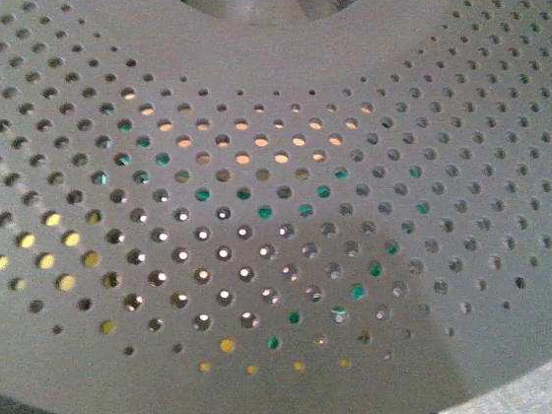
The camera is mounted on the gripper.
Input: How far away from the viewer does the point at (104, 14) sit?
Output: approximately 6.5 centimeters
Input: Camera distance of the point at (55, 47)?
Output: approximately 6.2 centimeters
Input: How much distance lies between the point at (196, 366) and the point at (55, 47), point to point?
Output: approximately 5.5 centimeters
